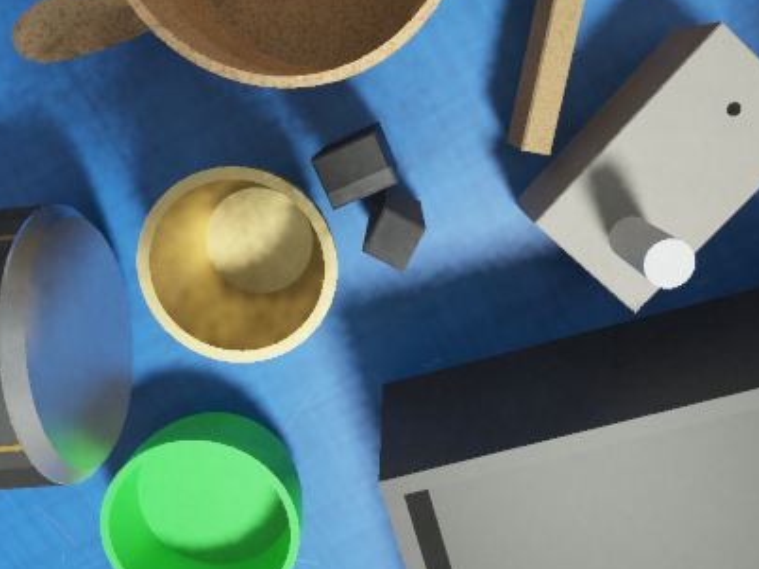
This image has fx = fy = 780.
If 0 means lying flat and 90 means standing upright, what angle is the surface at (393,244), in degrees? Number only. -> 0
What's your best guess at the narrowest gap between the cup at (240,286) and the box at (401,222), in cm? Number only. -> 0.9
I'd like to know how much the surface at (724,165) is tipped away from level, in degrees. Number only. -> 0
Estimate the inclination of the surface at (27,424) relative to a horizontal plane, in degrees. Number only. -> 46
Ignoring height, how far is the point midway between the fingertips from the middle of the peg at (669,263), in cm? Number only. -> 9.9
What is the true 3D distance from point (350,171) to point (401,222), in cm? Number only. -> 2.0
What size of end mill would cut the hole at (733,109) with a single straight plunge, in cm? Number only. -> 0.4
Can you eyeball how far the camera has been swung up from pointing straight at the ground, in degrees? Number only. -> 15
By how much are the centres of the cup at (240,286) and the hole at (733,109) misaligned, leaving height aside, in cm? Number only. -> 15.0
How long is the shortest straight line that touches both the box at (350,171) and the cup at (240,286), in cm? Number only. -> 0.5
